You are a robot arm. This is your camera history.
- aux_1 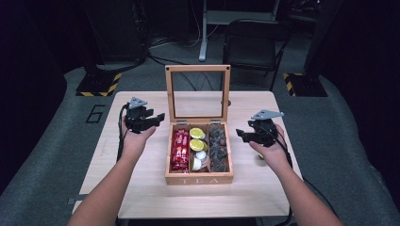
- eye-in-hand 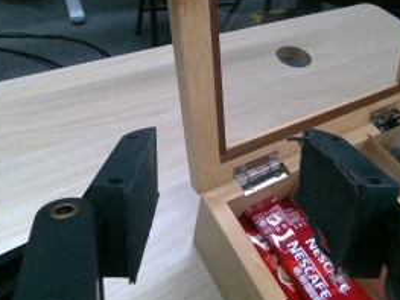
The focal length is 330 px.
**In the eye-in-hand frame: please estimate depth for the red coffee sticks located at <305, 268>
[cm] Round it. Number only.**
21

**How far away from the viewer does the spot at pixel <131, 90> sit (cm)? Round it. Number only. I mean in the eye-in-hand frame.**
38

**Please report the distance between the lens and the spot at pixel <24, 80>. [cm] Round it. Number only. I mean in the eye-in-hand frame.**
38

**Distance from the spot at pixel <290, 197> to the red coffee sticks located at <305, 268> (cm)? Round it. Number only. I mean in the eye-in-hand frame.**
6

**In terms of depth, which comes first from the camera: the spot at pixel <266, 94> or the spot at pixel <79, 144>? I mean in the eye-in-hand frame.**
spot at pixel <266, 94>

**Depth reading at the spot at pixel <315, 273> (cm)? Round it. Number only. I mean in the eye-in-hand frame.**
21

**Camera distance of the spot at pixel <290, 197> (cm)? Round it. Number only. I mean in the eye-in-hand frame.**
26

